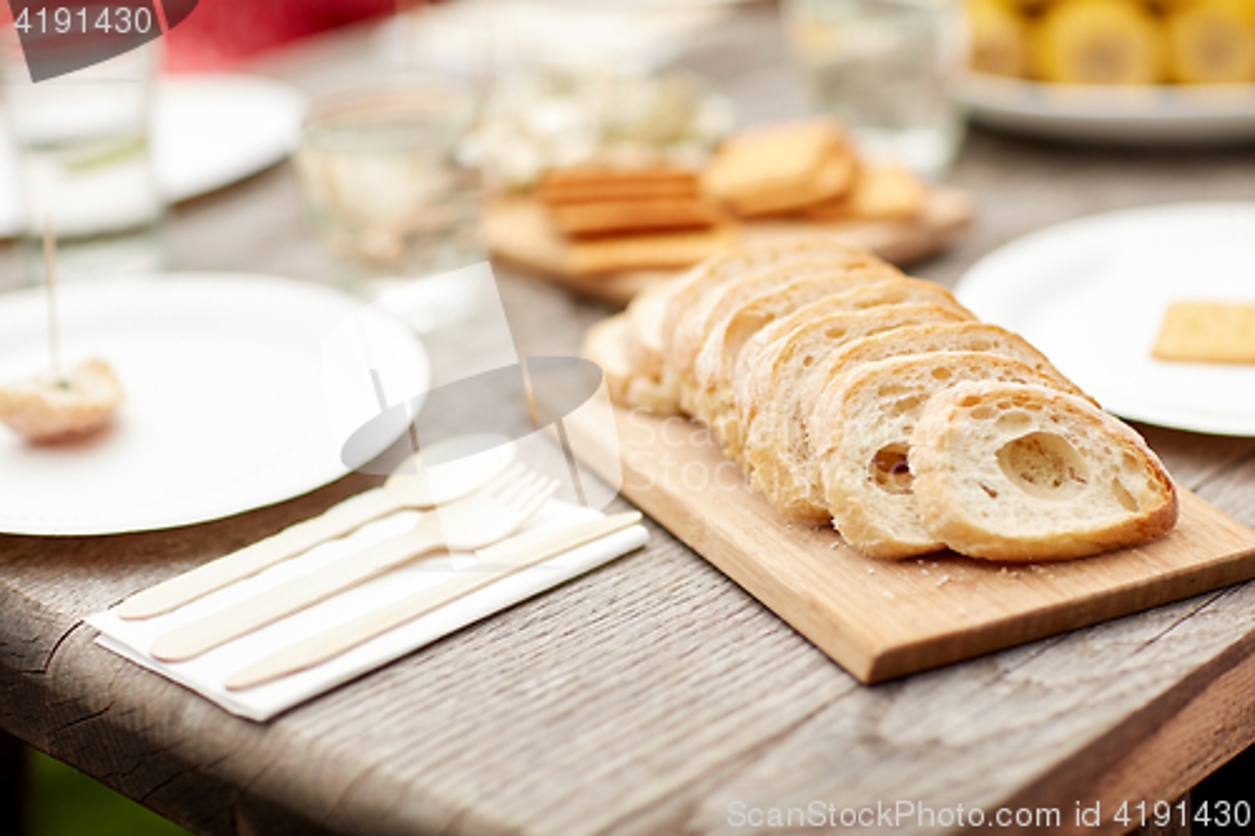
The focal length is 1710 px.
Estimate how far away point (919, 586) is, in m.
0.51
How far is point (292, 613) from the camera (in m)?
0.52
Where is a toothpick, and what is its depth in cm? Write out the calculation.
Pixel: (51, 297)
Edges: (48, 219), (56, 382)
Apparent size = √((56 - 48)² + (382 - 219)²) = 163 px
Actual size ≈ 5.9 cm
Depth = focal length × actual size / apparent size = 1710 × 5.9 / 163 = 61.9 cm
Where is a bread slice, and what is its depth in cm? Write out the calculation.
Pixel: (927, 345)
Edges: (817, 367), (1040, 352)
Apparent size = √((1040 - 817)² + (367 - 352)²) = 224 px
Actual size ≈ 7.3 cm
Depth = focal length × actual size / apparent size = 1710 × 7.3 / 224 = 55.7 cm
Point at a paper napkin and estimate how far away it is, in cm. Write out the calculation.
Pixel: (347, 611)
Edges: (96, 641), (643, 535)
Apparent size = √((643 - 96)² + (641 - 535)²) = 557 px
Actual size ≈ 16.7 cm
Depth = focal length × actual size / apparent size = 1710 × 16.7 / 557 = 51.3 cm
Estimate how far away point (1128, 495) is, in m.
0.53
